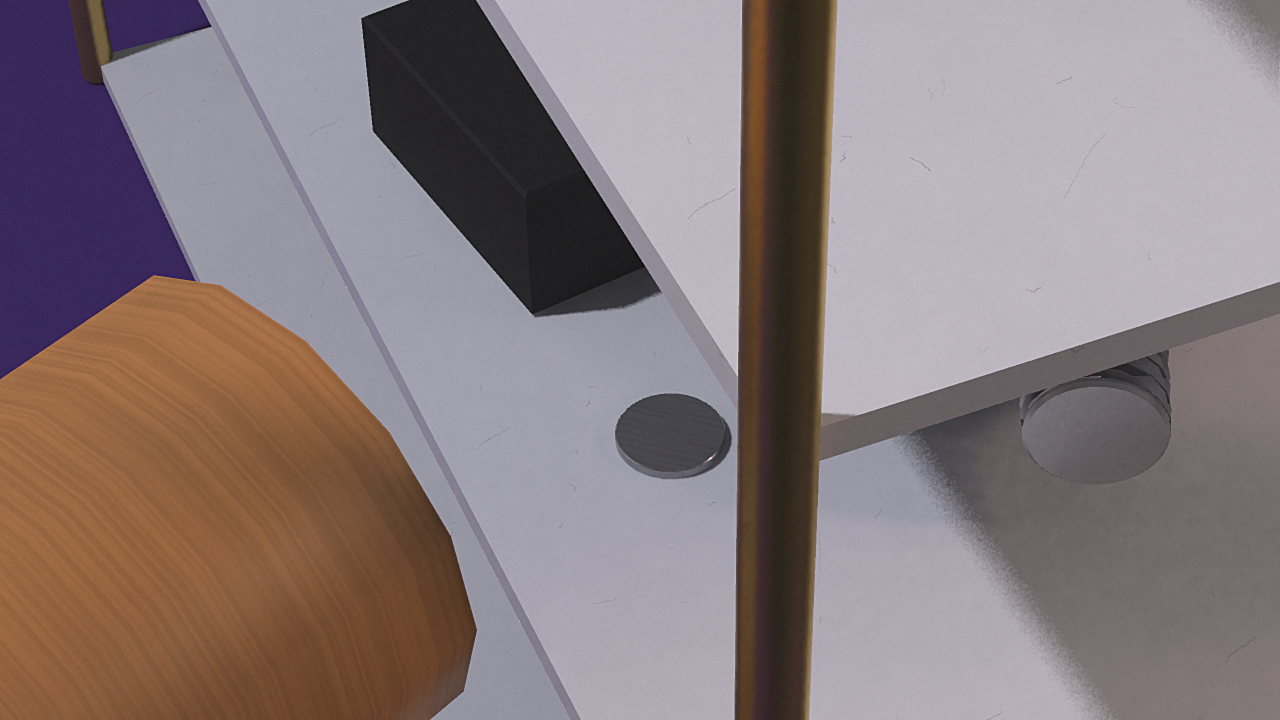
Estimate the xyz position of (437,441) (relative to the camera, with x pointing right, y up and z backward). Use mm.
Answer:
(-37, -15, -522)

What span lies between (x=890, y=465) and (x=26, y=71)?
1.313 feet

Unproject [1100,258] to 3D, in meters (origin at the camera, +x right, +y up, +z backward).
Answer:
(0.057, 0.013, -0.355)

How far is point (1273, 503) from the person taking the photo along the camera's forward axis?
1.665 ft

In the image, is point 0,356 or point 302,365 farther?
point 0,356

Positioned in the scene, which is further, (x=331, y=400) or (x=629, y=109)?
(x=629, y=109)

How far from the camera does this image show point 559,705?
0.648 meters

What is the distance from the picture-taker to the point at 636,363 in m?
0.536

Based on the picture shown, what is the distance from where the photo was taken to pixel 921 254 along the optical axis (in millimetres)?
356

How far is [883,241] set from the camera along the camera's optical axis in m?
0.358

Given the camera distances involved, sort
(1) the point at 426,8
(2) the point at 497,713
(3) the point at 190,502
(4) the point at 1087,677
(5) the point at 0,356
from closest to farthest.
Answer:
(3) the point at 190,502, (4) the point at 1087,677, (1) the point at 426,8, (2) the point at 497,713, (5) the point at 0,356

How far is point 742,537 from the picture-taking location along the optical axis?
341 mm

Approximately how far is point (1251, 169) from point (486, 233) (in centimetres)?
21.2

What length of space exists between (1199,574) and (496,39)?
0.172 meters

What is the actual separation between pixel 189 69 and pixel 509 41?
440 millimetres

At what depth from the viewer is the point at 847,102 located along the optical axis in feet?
1.241

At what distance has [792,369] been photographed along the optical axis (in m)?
0.319
